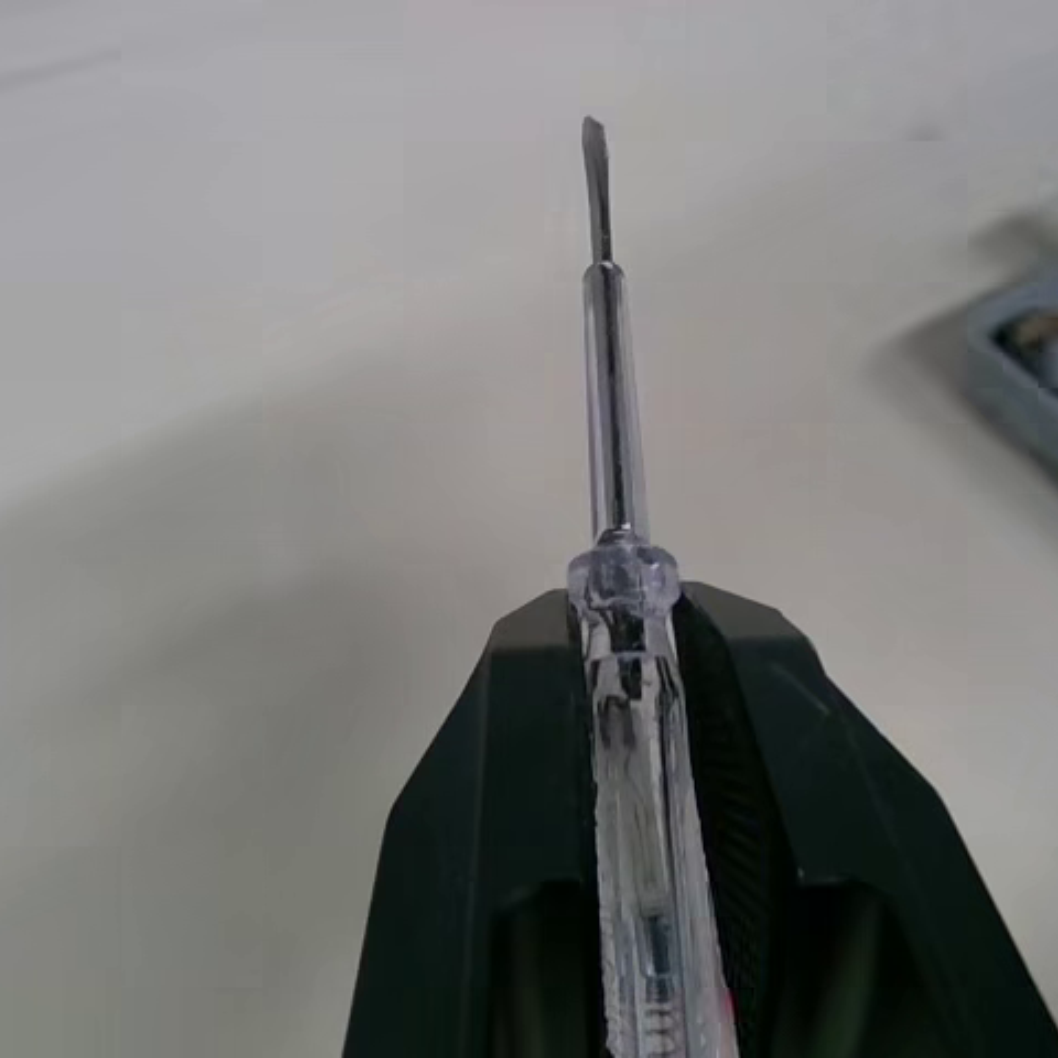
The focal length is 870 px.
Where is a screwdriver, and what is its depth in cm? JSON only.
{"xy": [640, 600], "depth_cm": 8.9}
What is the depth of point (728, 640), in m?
0.08
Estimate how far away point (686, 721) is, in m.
0.08
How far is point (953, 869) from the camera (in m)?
0.06
